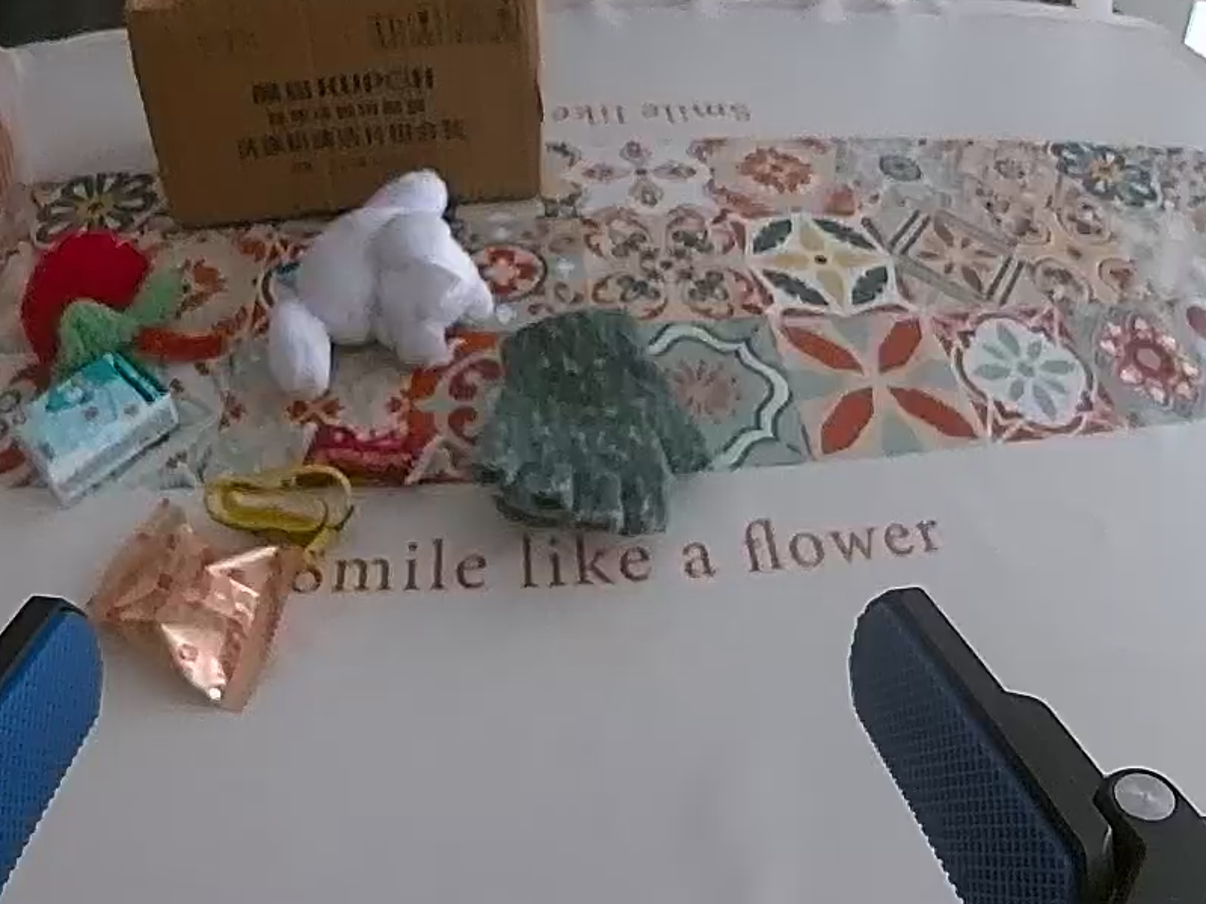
**Wiping the photo from its right edge toward its left edge, which gets reached sooner, the green knitted glove at (x=583, y=421) or the white plush toy at (x=378, y=285)?
[A] the green knitted glove
[B] the white plush toy**
A

**If the open cardboard box at (x=341, y=65) had to be moved to sit on the centre marker, should it go left or right?
[A] right
[B] left**
A

**As a diptych made by cutting this image in two, which panel shows the open cardboard box at (x=341, y=65), right or left?
[A] left
[B] right**
A

**Reading the picture upward from its lower edge, which comes last, the tissue pack at (x=100, y=441) or the white plush toy at (x=378, y=285)?
[A] the white plush toy
[B] the tissue pack**
A

**In pixel coordinates with the origin at the top-left and y increasing downward, which has the larger y value: the tissue pack at (x=100, y=441) or the white plush toy at (x=378, y=285)?
[A] the tissue pack
[B] the white plush toy**
A

**If a tool must reach the green knitted glove at (x=583, y=421) from the side not facing the white plush toy at (x=378, y=285), is that right or left, from the camera's view?
[A] right
[B] left**
A

